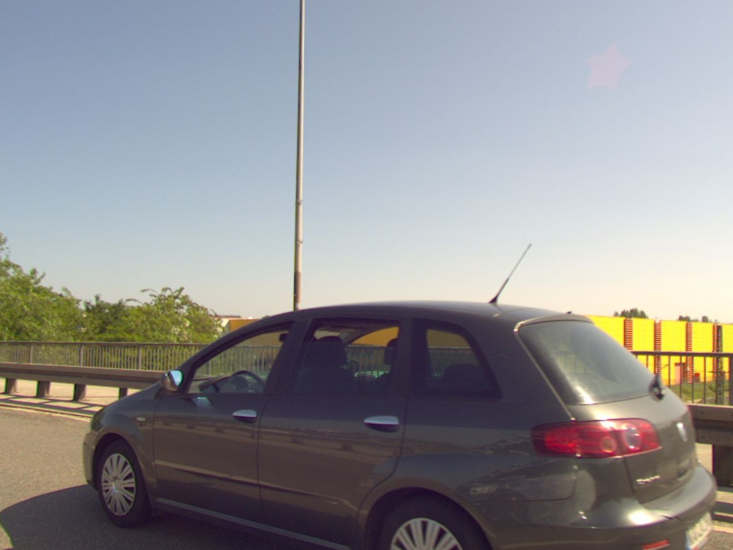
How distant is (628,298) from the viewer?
2710 millimetres

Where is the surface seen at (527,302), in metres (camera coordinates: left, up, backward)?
(-0.75, -0.12, -3.00)

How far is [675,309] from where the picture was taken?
8.62 feet

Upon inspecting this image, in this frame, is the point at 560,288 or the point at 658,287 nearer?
the point at 658,287

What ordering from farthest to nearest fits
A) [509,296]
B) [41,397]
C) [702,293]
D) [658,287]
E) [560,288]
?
1. [41,397]
2. [560,288]
3. [509,296]
4. [658,287]
5. [702,293]

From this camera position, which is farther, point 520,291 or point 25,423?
point 25,423

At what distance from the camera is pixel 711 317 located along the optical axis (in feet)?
8.02

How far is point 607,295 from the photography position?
9.18 feet

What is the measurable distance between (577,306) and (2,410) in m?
11.9

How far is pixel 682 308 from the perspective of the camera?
2.59 m

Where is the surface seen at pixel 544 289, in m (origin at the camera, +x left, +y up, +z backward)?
(-0.87, -0.07, -3.17)

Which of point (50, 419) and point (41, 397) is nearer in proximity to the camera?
point (50, 419)

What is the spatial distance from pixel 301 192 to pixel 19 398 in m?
6.97

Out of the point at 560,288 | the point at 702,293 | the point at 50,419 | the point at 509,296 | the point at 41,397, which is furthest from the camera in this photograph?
the point at 41,397

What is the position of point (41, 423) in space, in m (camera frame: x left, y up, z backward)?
(5.09, -2.27, -9.93)

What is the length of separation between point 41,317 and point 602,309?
3857 cm

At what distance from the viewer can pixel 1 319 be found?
3396 cm

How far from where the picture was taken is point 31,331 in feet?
117

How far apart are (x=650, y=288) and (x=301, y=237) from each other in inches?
400

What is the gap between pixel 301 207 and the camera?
1288 cm

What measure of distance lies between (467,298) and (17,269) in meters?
39.1

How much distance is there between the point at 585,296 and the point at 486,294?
47 cm

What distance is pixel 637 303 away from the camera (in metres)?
2.69
